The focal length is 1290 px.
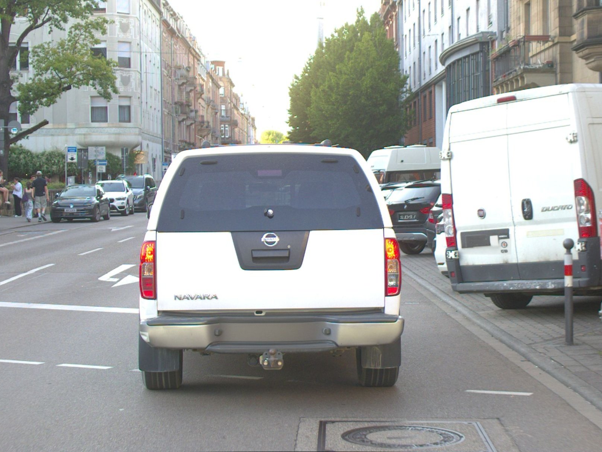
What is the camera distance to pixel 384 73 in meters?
79.0

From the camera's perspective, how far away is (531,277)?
13835 millimetres

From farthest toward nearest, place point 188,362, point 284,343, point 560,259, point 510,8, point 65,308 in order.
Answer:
point 510,8, point 65,308, point 560,259, point 188,362, point 284,343

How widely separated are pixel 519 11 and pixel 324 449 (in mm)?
45485

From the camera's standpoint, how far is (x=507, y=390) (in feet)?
30.4

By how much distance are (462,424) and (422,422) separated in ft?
0.82

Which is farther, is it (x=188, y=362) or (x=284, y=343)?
(x=188, y=362)

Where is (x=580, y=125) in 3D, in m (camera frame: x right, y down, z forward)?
(2.86, -1.02, 13.22)

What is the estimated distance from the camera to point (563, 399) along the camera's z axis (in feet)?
29.3

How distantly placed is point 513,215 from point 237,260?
6.40 metres

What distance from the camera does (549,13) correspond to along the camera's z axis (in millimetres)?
42754

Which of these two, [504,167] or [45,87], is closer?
[504,167]

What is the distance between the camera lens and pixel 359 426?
26.3 ft

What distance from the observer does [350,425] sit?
26.0 feet

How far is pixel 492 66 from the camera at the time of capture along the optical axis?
5611 cm

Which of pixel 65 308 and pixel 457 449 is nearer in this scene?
pixel 457 449

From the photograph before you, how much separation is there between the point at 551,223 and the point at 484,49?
44.0 meters

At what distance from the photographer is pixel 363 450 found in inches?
289

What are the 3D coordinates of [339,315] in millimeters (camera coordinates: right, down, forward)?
(244, 567, 8213)

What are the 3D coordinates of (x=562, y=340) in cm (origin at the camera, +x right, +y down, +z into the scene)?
(247, 107, 1216)

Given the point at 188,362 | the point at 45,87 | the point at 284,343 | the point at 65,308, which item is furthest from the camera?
the point at 45,87

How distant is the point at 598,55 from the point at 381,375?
86.9 feet

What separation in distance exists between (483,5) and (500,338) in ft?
170
